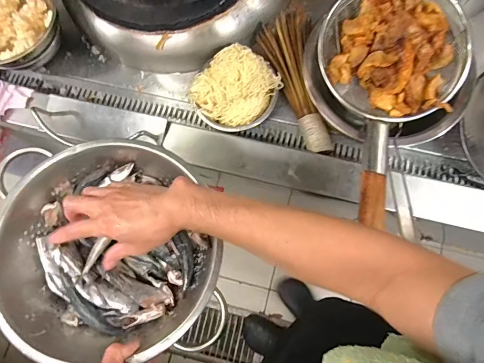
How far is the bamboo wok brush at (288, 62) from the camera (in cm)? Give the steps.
Opposite edges: (286, 11), (314, 152)
Physical size across the line of sight ≈ 28.4 cm
Size in the image = √((314 − 286)² + (152 − 11)²) = 144 px
Focal length ≈ 360 px
Depth = focal length × physical size / size in the image = 360 × 28.4 / 144 = 71.0 cm
